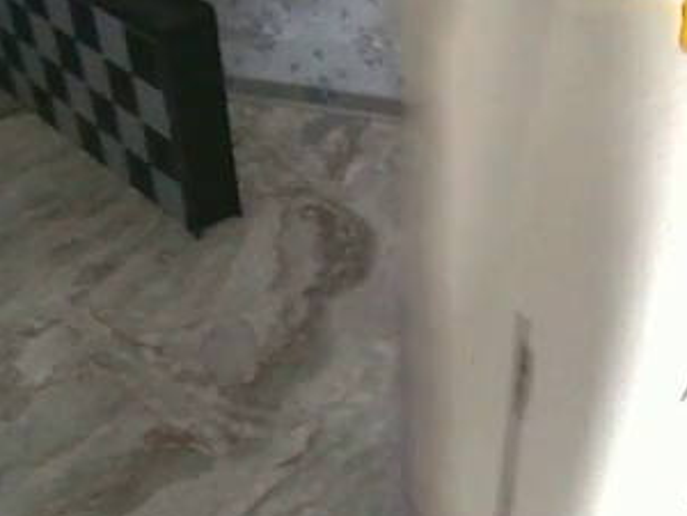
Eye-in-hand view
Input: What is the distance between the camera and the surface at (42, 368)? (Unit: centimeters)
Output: It's roughly 61.3 centimeters from the lens.
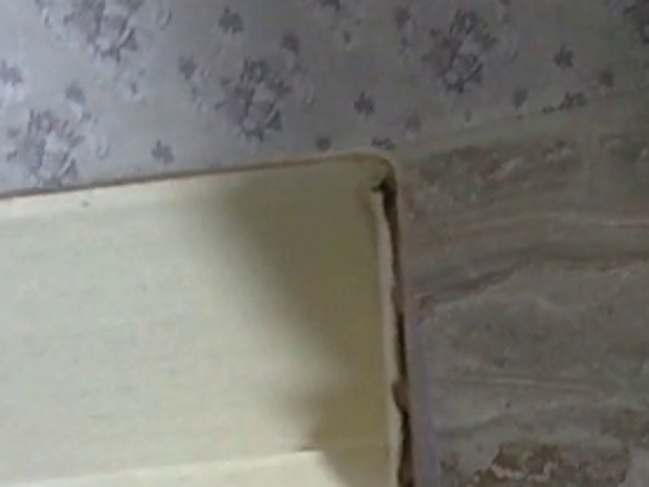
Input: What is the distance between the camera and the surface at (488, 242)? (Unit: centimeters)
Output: It's roughly 43.3 centimeters from the lens.
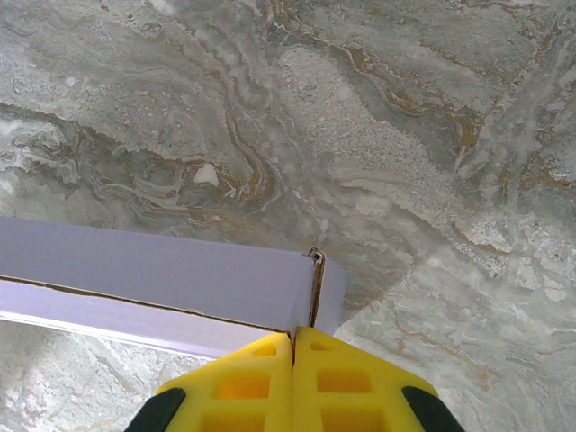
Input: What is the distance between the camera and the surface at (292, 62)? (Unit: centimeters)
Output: It's roughly 29.0 centimeters from the lens.
